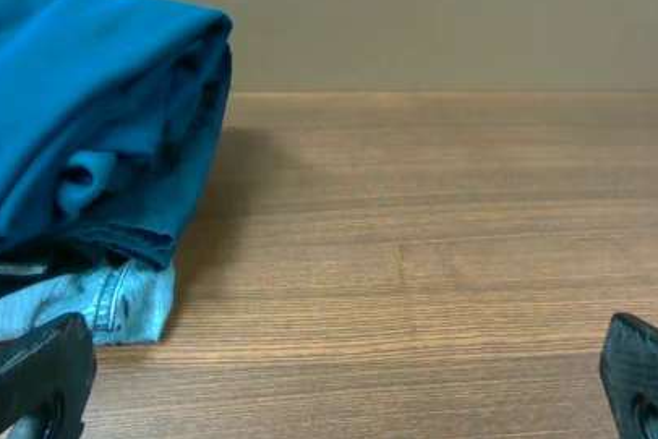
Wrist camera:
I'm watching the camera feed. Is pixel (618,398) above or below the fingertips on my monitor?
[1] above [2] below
[2] below
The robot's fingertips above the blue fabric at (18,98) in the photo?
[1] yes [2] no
[2] no
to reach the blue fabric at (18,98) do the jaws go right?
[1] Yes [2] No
[2] No
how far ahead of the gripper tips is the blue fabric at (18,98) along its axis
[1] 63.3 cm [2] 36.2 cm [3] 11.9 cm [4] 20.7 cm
[4] 20.7 cm
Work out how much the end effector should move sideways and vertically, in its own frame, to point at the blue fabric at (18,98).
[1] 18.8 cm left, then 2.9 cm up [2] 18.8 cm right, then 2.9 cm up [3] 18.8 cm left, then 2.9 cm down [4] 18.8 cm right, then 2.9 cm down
[3] 18.8 cm left, then 2.9 cm down
